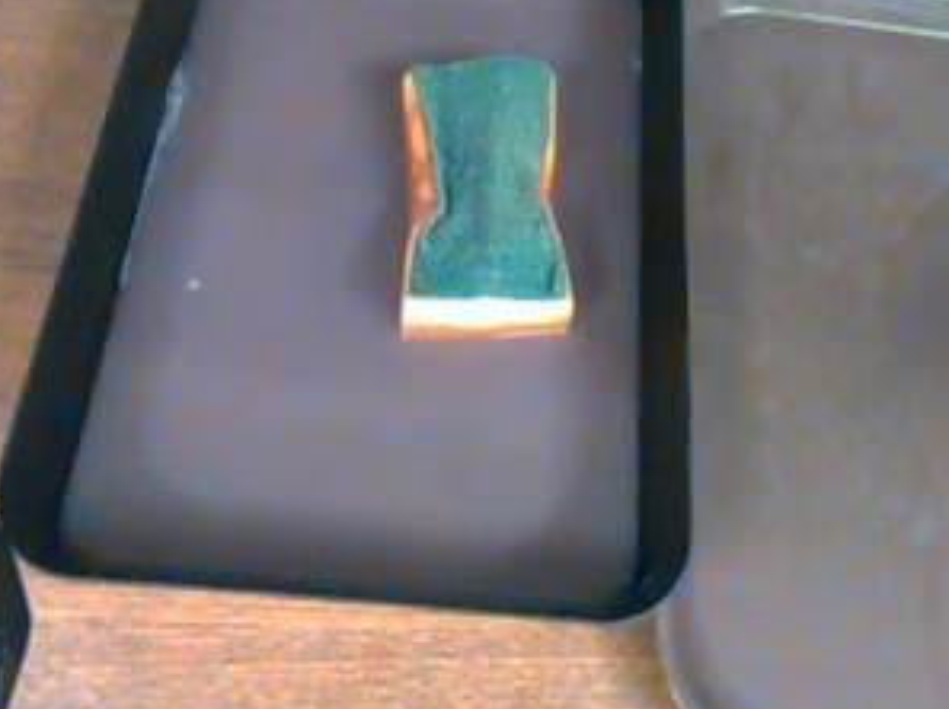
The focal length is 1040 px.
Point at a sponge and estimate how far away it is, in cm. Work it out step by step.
Pixel: (487, 260)
Edge pixels: (410, 198), (547, 198)
Apparent size = 547 - 410 = 137 px
Real size ~ 4.6 cm
Depth = focal length * real size / apparent size = 1040 * 4.6 / 137 = 34.9 cm
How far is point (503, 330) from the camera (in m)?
0.334
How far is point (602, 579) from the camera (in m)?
0.314
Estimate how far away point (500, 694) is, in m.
0.297
